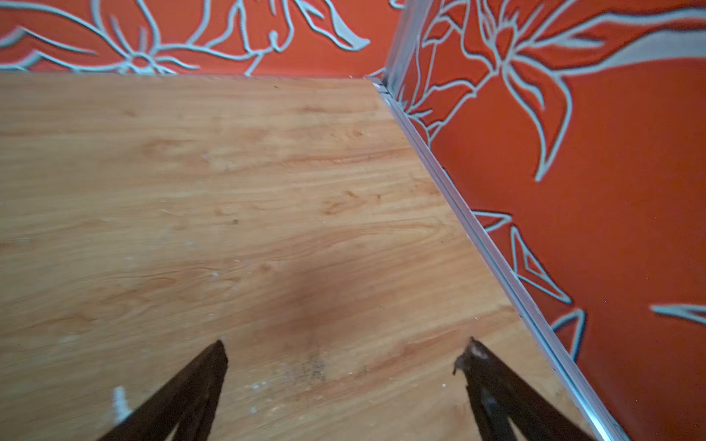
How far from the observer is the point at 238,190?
0.978 feet

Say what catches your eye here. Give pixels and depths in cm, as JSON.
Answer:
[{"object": "table", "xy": [229, 153], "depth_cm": 32.7}, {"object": "wall", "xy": [573, 153], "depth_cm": 28.6}]

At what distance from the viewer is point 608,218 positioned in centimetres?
26.6

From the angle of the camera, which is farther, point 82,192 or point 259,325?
point 82,192

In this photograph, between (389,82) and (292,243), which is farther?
(389,82)

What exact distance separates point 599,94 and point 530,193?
0.120 metres

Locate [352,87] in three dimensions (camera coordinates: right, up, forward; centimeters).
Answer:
(1.5, 22.8, 47.7)

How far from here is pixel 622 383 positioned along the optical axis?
10.89 inches

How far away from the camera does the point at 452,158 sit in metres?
0.449

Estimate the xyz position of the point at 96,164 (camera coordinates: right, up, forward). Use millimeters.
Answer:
(-281, 51, 279)

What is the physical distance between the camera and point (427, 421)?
0.686 ft

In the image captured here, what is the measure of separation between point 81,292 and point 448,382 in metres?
0.332

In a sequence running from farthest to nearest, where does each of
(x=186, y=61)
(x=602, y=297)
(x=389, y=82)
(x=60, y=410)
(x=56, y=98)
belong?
(x=389, y=82) > (x=186, y=61) > (x=56, y=98) > (x=602, y=297) > (x=60, y=410)

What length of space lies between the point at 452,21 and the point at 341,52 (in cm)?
20.0

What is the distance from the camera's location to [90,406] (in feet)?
0.573

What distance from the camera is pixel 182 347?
8.01 inches

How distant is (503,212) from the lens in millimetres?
373

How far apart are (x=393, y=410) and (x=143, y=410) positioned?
0.204 metres
